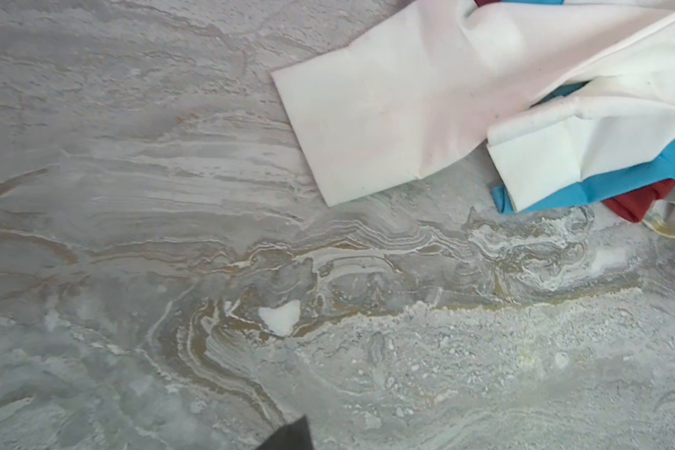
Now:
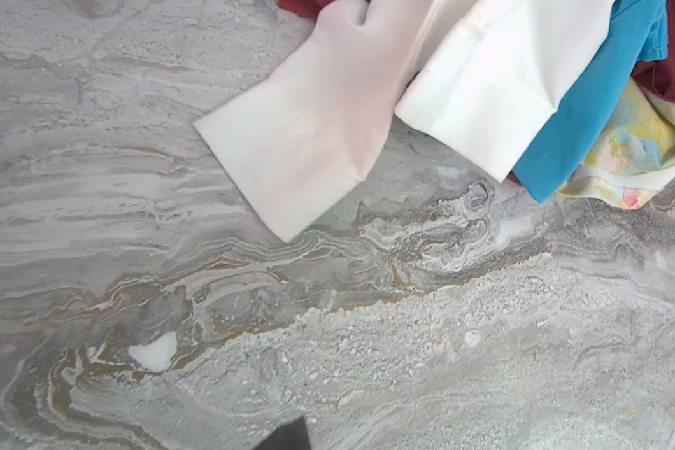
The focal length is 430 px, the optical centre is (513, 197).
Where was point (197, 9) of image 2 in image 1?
[349, 3]
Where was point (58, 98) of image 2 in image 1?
[226, 66]
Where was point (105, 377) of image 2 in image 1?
[236, 332]
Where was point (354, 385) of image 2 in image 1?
[450, 384]
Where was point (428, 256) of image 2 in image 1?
[528, 270]
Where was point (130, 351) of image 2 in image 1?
[260, 311]
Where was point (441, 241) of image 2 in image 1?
[541, 258]
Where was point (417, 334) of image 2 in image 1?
[511, 345]
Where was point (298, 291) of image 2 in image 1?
[409, 283]
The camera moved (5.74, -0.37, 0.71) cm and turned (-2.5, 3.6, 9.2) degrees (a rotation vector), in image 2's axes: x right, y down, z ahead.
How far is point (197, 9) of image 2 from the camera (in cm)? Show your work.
Match in image 1: (349, 3)
Lens distortion: small, but non-square pixels can throw off triangulation
Depth: about 30.1 cm
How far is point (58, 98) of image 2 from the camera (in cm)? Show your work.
Match in image 1: (226, 66)
Lens distortion: small, but non-square pixels can throw off triangulation
Depth: about 25.5 cm
